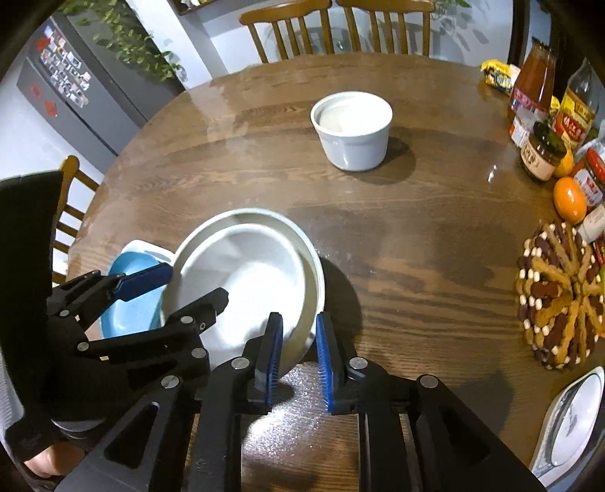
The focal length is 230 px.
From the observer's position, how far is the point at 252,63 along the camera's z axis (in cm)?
103.4

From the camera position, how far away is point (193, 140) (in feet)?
1.179

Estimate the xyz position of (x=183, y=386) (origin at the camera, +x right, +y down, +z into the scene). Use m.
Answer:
(-0.041, 0.045, 0.066)

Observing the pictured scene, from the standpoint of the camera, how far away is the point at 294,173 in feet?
0.860

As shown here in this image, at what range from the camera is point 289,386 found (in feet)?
0.587

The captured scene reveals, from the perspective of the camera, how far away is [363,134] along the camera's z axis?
0.594ft

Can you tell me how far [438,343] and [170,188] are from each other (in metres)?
0.402

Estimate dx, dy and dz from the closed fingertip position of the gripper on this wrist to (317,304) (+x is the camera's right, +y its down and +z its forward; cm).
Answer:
(0.9, -0.8, 1.7)

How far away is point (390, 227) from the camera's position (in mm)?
210

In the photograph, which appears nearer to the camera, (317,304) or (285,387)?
(317,304)

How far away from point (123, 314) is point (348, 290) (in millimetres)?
285

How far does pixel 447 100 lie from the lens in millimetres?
260

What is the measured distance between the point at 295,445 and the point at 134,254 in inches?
10.96

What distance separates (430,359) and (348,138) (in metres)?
0.205

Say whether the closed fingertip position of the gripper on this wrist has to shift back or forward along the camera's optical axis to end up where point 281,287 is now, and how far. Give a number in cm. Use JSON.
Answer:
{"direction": "forward", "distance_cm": 5.1}

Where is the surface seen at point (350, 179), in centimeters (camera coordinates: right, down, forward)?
(5.5, -8.6, 24.1)

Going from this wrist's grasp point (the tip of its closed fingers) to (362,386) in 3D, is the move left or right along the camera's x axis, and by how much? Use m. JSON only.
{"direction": "right", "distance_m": 0.020}

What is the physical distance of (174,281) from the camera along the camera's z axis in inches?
7.07

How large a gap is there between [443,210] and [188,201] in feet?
1.040

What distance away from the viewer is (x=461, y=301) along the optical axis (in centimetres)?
16.8

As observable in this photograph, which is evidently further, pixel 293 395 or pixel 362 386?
pixel 293 395

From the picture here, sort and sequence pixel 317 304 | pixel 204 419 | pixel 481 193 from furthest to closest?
pixel 481 193
pixel 317 304
pixel 204 419

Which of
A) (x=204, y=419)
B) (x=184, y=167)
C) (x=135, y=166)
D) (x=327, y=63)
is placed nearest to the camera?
(x=204, y=419)

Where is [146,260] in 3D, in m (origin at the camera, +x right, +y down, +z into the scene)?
(-0.185, 0.002, 0.237)

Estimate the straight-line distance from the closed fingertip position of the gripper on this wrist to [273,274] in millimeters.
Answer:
66

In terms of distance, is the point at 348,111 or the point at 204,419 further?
the point at 348,111

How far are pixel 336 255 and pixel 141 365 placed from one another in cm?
17.8
